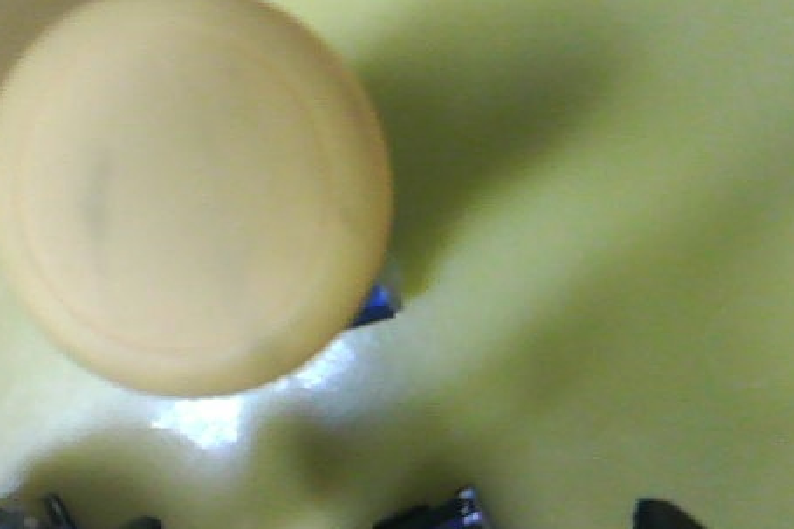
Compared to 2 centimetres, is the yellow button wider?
yes
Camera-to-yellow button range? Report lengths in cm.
Estimated at 8.0 centimetres.
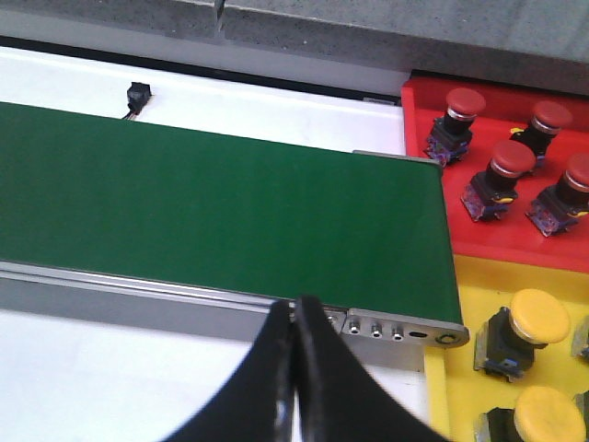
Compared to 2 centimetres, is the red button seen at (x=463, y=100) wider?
yes
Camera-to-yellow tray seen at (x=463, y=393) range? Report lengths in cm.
Estimated at 32.9 centimetres.
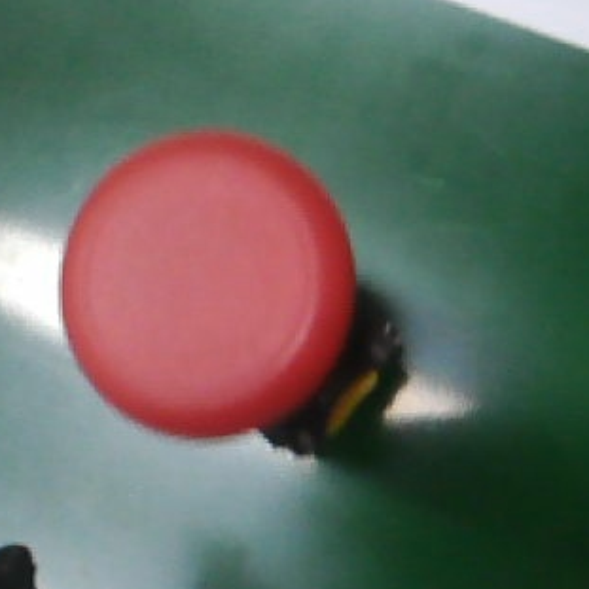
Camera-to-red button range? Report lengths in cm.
Estimated at 11.8 centimetres.
